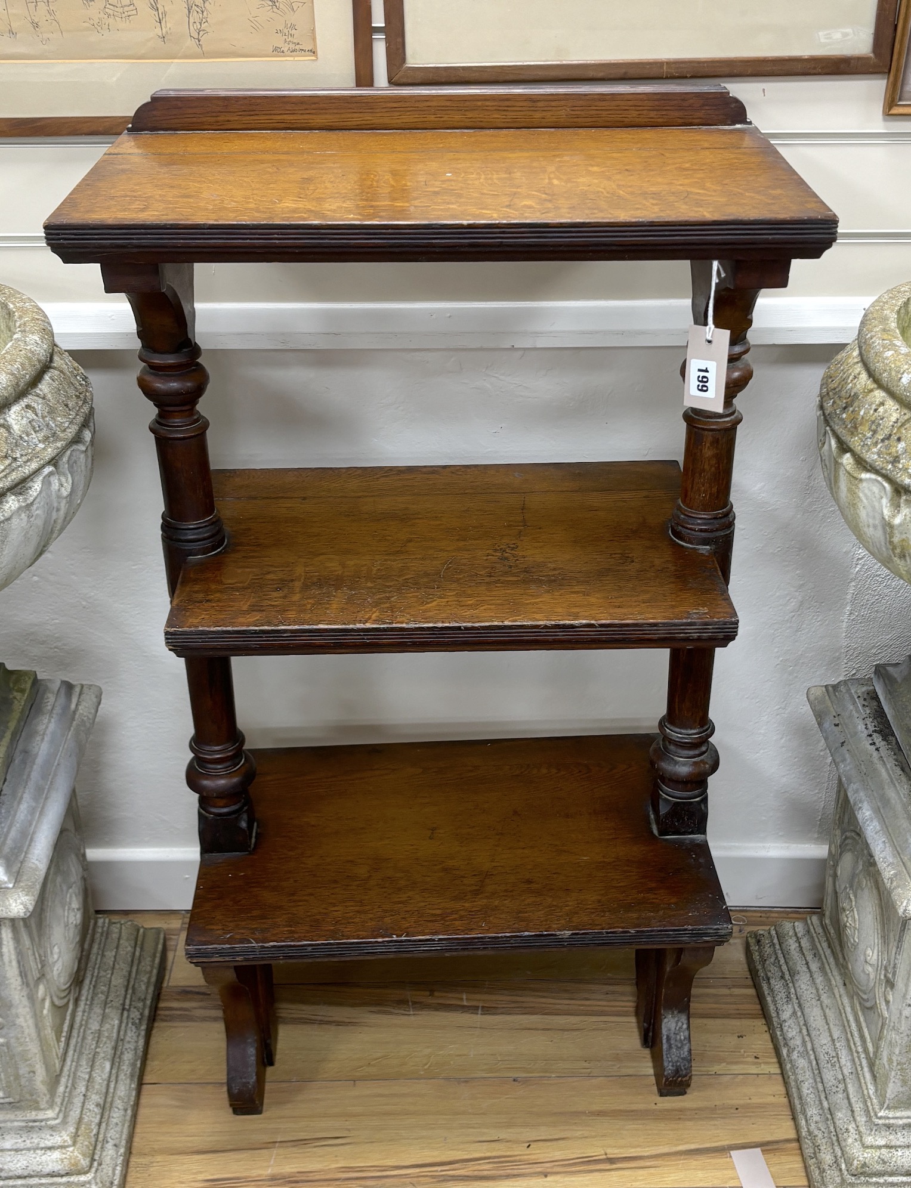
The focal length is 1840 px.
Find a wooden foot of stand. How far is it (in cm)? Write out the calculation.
Position in the image: (246, 1030)
Endpoints: (243, 966), (252, 1113)
Span in pixels = √((252 − 243)² + (1113 − 966)²) = 147 px
Actual span ≈ 18.0 cm
Depth = focal length × actual span ÷ span in pixels = 1840 × 18.0 ÷ 147 = 225.3 cm
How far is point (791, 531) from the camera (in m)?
2.291
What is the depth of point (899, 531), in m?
1.783
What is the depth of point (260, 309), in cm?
211.1
